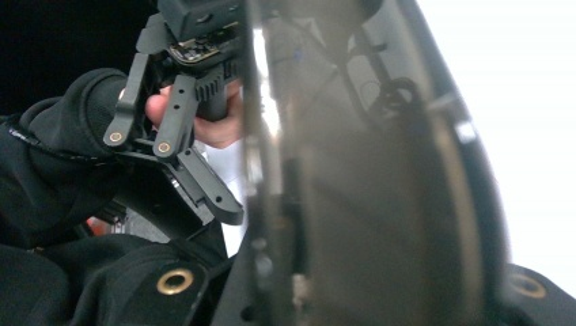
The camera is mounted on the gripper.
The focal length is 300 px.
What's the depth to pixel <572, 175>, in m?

0.178

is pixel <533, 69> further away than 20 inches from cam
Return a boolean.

false

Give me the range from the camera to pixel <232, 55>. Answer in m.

0.162

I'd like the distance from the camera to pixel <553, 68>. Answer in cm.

22.0

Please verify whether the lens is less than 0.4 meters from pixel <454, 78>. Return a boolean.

true

